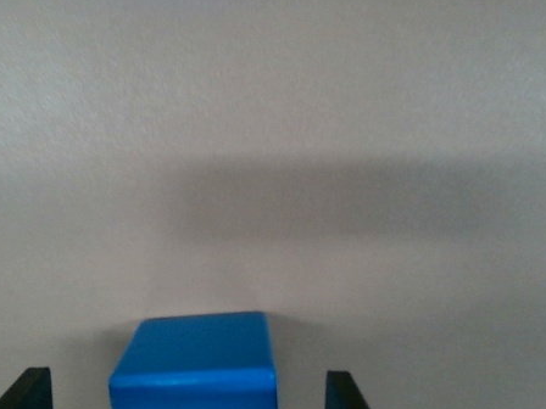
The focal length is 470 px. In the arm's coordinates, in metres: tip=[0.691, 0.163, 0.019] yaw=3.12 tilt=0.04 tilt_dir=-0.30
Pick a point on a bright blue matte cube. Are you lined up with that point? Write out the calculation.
Bright blue matte cube: at (196, 405)
Going straight down, the gripper lands at: (193, 382)
Error right in the picture ≈ 0.003 m
Error up in the picture ≈ 0.002 m
Picture right, in the arm's axes = (cos(yaw), sin(yaw)) = (cos(3.12), sin(3.12)) = (-1.000, 0.022)
Picture up, in the arm's axes = (-sin(yaw), cos(yaw)) = (-0.022, -1.000)
Move = error right * picture right + error up * picture up = 0.003 * (-1.000, 0.022) + 0.002 * (-0.022, -1.000) = (-0.003, -0.002) m
Goal = tip + move = (0.691, 0.163) + (-0.003, -0.002) = (0.688, 0.161) m
Distance to move = sqrt((-0.003)^2 + (-0.002)^2) = 0.004 m
Lined up (within 0.02 m)? 0.004 < 0.02, so yes
